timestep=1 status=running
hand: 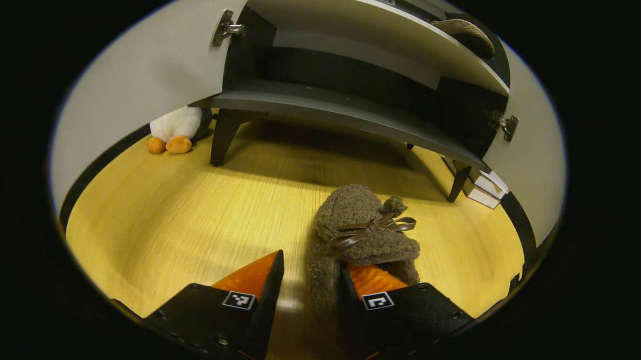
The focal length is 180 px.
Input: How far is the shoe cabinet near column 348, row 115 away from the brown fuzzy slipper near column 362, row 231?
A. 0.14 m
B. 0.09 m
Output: A
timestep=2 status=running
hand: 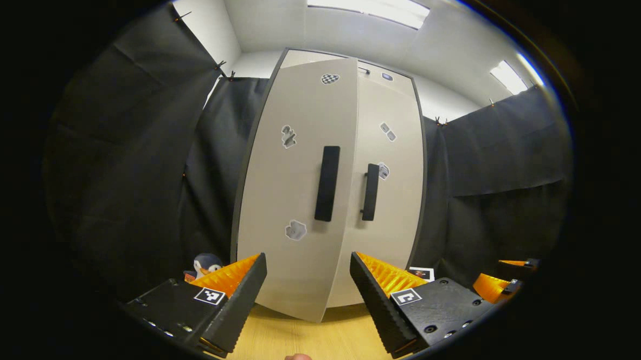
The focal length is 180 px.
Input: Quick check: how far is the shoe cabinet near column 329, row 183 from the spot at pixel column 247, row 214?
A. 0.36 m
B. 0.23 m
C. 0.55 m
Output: B
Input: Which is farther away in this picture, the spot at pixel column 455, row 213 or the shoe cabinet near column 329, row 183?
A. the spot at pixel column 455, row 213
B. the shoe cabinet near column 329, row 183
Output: A
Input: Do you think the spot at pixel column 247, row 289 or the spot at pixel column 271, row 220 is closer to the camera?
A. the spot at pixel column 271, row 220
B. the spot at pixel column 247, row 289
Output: B
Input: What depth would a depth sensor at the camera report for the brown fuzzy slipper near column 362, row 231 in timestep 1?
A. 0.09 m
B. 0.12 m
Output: B
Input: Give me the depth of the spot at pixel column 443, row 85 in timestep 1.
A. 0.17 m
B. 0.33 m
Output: B
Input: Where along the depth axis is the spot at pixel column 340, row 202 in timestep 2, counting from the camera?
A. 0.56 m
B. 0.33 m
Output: B
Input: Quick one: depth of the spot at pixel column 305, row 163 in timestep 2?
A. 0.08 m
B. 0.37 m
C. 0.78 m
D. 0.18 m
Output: B
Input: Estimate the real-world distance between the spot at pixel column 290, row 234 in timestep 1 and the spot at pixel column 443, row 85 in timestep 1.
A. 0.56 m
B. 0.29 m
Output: A
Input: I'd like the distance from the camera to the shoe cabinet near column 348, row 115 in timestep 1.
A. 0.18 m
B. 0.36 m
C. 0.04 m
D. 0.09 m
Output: A
